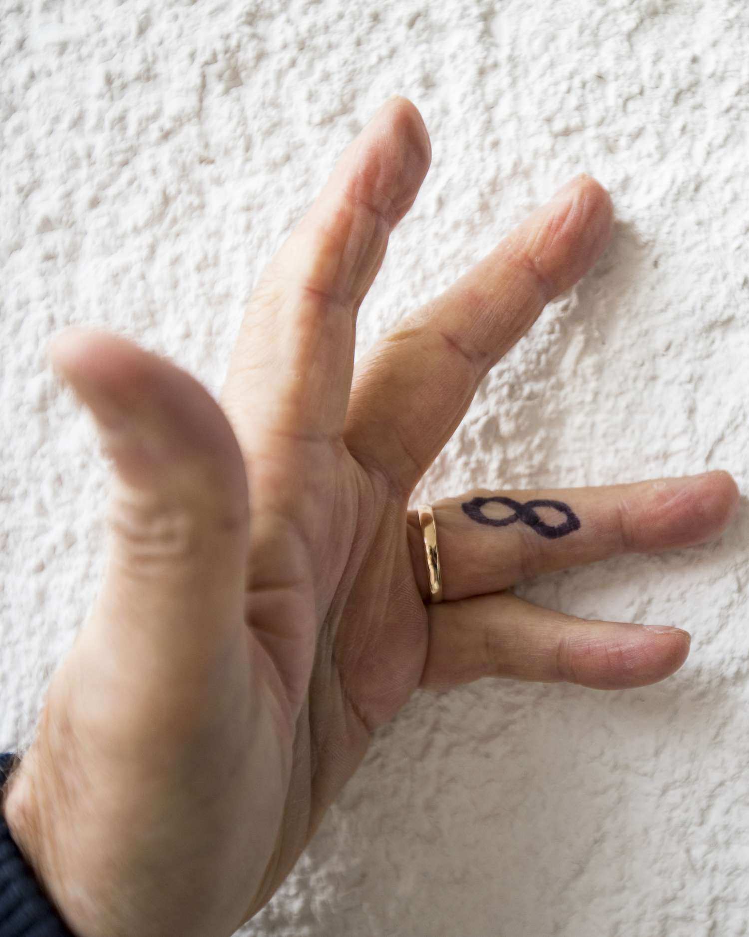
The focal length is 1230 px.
Q1. how long is the thing, the gold ring near (431,551)
Report lengths in inches. Leave out the unit.
A1. 0.8

Q2. Work out how far the gold ring near (431,551) is from the camera's viewpoint. Report lengths in inches. Leave out the unit.
A2. 10.4

